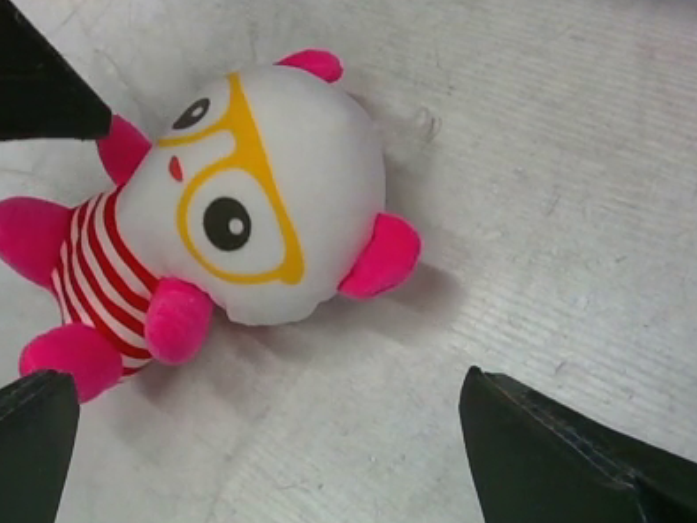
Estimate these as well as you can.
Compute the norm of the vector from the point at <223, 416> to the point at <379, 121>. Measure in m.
Roughly 0.17 m
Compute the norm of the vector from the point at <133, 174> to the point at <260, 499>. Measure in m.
Roughly 0.16 m
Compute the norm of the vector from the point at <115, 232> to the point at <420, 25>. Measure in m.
Roughly 0.19 m
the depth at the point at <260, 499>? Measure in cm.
Roughly 31 cm
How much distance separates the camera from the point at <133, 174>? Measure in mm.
Roughly 309 mm
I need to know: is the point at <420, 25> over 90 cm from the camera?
Nope
